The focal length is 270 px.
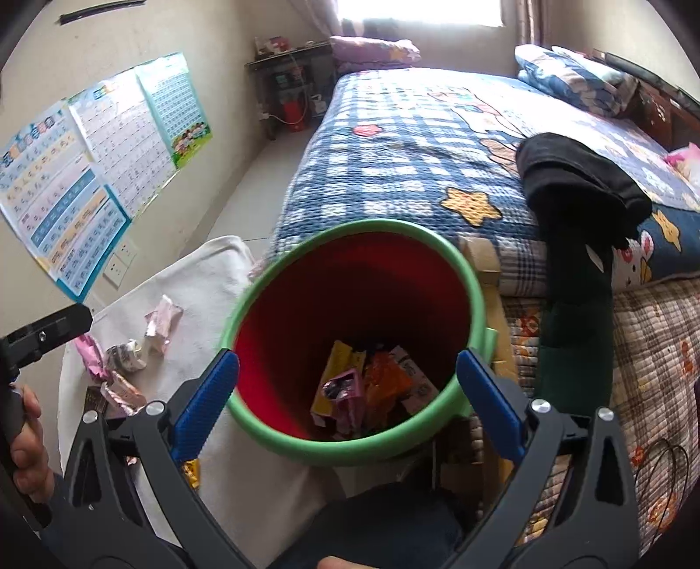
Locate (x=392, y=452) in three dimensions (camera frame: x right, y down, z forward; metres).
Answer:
(0.028, 0.111, 0.140)

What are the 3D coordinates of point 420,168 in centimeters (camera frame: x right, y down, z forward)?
(13.1, -19.3, 44.9)

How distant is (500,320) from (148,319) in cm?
47.1

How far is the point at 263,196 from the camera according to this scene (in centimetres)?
141.3

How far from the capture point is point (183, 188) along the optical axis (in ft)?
3.52

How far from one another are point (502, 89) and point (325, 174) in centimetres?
124.2

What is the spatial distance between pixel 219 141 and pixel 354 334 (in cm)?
151.7

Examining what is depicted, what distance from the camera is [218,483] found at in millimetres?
204

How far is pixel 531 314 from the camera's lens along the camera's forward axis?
0.32 m

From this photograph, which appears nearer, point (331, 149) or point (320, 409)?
point (320, 409)

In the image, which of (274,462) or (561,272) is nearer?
(274,462)

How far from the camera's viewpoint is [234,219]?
1321mm

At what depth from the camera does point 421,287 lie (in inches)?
12.04

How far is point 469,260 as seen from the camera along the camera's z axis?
23.4 cm

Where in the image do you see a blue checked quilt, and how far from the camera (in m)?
(416,145), 0.511 m

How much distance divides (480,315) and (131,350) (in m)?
0.43

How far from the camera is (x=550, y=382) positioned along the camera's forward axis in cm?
23.4

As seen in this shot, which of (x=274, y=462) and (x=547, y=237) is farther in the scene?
(x=547, y=237)
